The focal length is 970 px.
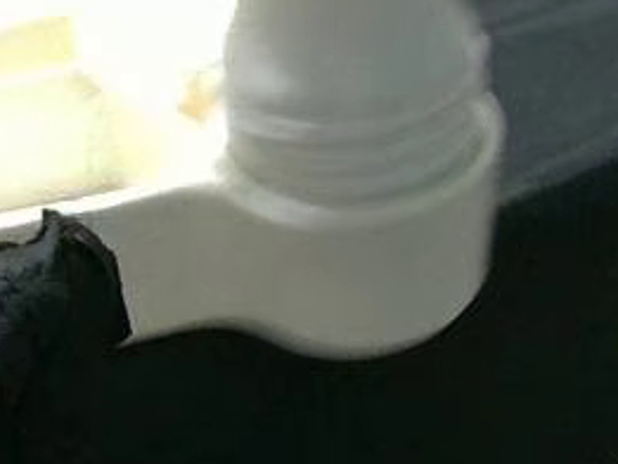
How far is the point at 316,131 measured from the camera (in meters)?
0.152

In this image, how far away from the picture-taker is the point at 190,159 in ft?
0.584

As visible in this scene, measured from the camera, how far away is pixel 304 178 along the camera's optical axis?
6.15 inches

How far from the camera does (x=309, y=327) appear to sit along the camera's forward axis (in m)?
0.172

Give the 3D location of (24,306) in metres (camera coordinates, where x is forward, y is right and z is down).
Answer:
(0.082, -0.024, 0.006)

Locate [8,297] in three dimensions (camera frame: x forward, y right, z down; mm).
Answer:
(82, -25, 5)

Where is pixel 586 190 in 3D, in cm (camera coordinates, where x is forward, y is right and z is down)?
(20.2, 5.9, -0.9)

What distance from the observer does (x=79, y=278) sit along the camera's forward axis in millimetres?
92

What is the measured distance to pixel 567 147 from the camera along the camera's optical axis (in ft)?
0.695

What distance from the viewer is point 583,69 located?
239 millimetres

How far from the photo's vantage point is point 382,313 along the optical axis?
0.172m

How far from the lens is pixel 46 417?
0.273ft
